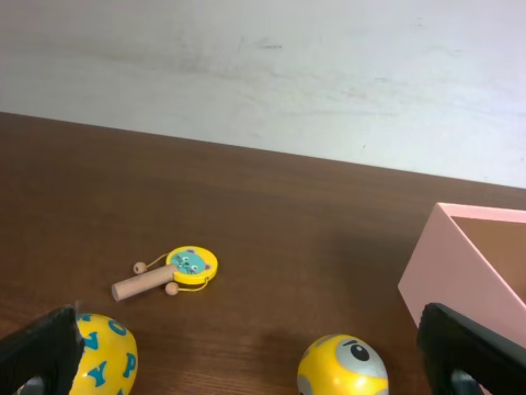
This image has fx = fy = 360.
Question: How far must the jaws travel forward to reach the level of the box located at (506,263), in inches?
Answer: 8.5 inches

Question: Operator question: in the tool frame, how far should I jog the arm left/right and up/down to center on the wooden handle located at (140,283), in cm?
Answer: 9.7 centimeters left; 12.9 centimeters down

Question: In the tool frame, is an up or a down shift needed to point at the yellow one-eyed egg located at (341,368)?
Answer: down

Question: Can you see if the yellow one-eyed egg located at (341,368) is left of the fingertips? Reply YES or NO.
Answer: NO

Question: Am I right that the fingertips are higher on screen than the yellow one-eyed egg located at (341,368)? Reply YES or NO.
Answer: YES

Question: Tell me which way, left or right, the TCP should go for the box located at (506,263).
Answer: right

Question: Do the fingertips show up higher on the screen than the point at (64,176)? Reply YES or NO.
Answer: NO

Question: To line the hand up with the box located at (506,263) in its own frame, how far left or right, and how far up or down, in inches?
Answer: 9.9 inches right; 5.5 inches down

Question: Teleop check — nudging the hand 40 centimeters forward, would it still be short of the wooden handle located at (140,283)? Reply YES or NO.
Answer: NO

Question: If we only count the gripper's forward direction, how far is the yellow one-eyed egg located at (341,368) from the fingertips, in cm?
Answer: 7.8 centimeters

